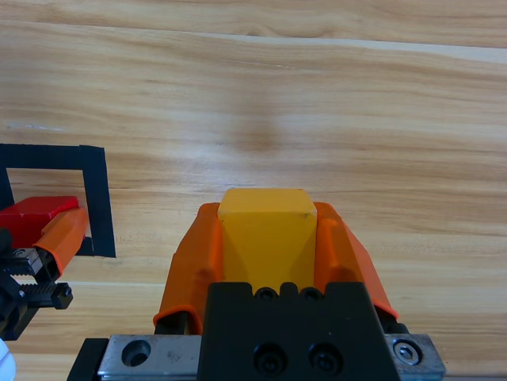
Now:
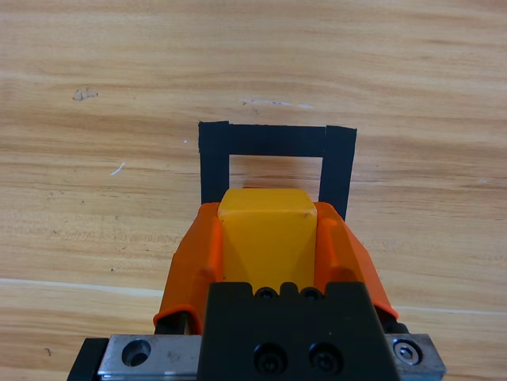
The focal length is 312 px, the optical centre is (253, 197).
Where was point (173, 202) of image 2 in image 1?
out of view
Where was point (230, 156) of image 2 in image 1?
[7, 169]
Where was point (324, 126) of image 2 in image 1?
[78, 145]
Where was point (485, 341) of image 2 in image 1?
hidden
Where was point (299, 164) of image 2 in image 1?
[65, 175]
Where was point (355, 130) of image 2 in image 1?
[103, 148]
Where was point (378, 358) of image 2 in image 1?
on the gripper
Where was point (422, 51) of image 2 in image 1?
[141, 88]
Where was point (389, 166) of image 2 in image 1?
[136, 176]
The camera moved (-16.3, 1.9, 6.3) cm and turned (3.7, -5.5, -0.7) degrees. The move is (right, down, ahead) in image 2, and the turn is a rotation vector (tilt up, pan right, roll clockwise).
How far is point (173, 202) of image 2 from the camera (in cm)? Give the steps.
Match in image 1: out of view, so can't triangulate
Depth ~ 22.2 cm
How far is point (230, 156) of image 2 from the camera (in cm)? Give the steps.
Match in image 1: (7, 169)
Lens distortion: small
With the camera's turn undone = (7, 169) rotated by (-3.7, 5.5, 0.7) degrees = (53, 188)
Parallax in x = 53 - 230 = -177 px
Pixels from centre = 53 - 253 = -200 px
Depth = (focal length * move right - pixels from centre * move ahead) / parallax = (312 * (-16.3) - (-200) * 6.3) / (-177) = (-5085.6 - (-1260)) / (-177) = -3825.6 / (-177) = 21.6 cm
